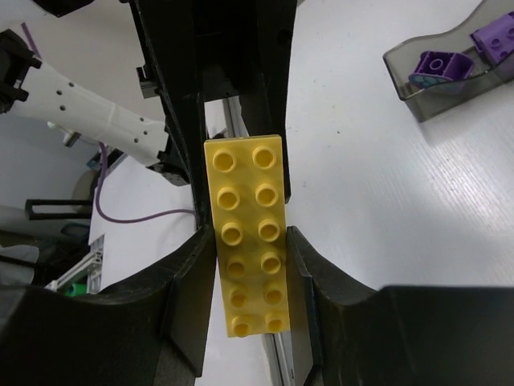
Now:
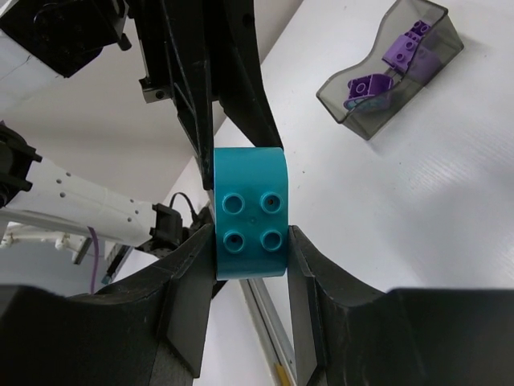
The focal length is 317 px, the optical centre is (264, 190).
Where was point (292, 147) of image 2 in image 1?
[332, 101]
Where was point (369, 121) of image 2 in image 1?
[430, 103]
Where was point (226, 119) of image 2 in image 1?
hidden
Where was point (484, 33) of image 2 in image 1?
out of view
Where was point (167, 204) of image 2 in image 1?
hidden
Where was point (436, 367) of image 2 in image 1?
on the gripper
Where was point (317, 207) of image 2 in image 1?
[344, 175]
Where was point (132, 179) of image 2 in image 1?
hidden
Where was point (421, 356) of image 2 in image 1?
on the gripper
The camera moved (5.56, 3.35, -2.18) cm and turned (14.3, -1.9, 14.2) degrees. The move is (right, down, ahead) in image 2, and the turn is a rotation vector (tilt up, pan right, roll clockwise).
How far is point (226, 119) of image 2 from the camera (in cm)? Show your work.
In image 1: hidden, so can't triangulate
Depth ≈ 77.9 cm
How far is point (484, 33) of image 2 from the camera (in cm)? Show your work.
In image 1: out of view, so can't triangulate
Depth ≈ 35.1 cm
